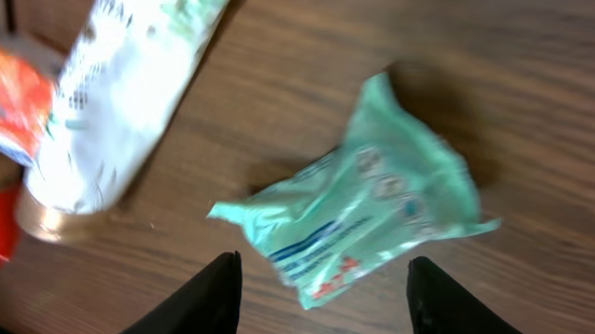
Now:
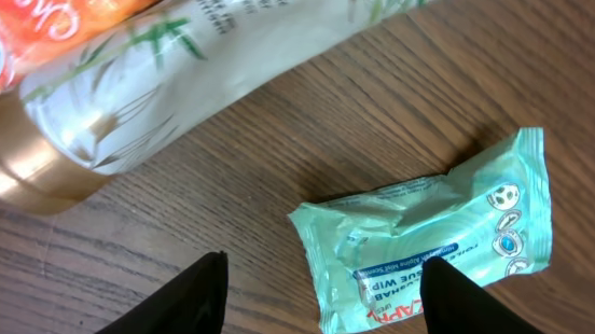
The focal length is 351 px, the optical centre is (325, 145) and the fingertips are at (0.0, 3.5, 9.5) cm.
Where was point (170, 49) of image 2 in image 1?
[58, 131]
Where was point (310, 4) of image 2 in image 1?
[124, 60]
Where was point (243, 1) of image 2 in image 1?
[75, 84]
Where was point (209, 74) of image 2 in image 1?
[106, 131]
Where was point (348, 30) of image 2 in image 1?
[184, 54]
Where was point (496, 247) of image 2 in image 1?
[394, 215]
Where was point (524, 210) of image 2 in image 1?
[401, 171]
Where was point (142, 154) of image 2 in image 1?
[104, 194]
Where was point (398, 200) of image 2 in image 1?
[310, 181]
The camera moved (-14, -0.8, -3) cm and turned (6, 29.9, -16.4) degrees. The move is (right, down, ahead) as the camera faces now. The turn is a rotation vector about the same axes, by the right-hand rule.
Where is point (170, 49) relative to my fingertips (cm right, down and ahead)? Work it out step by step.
In image 1: (58, 131)
Lens distortion: small
With the camera's turn undone = (58, 131) rotated by (-6, -29.9, 16.4) degrees = (-454, -19)
Shift in x = -454 - 170 = -624 px
Pixels from centre = -454 - 325 = -779 px
Depth = (focal length * move right - pixels from centre * move ahead) / shift = (351 * (-14) - (-779) * (-3)) / (-624) = (-4914 - 2337) / (-624) = -7251 / (-624) = 11.6 cm
Right of the camera = (x - centre x) * depth / focal length = (170 - 325) * 11.6 / 351 = -5.1 cm
Down from the camera = (y - centre y) * depth / focal length = (49 - 145) * 11.6 / 351 = -3.2 cm
Offset = (right, down, depth) - fingertips = (-5.1, -3.2, 11.6) - (0.0, 3.5, 9.5) = (-5.1, -6.7, 2.1) cm
If I closed now, would that point be between the fingertips? no
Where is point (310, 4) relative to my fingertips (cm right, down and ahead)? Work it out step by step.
In image 1: (124, 60)
Lens distortion: small
With the camera's turn undone = (124, 60) rotated by (-6, -29.9, 16.4) degrees = (-187, -63)
Shift in x = -187 - 310 = -497 px
Pixels from centre = -187 - 325 = -512 px
Depth = (focal length * move right - pixels from centre * move ahead) / shift = (351 * (-14) - (-512) * (-3)) / (-497) = (-4914 - 1536) / (-497) = -6450 / (-497) = 13.0 cm
Right of the camera = (x - centre x) * depth / focal length = (310 - 325) * 13.0 / 351 = -0.6 cm
Down from the camera = (y - centre y) * depth / focal length = (4 - 145) * 13.0 / 351 = -5.2 cm
Offset = (right, down, depth) - fingertips = (-0.6, -5.2, 13.0) - (0.0, 3.5, 9.5) = (-0.6, -8.7, 3.5) cm
If I closed now, would that point be between the fingertips? no
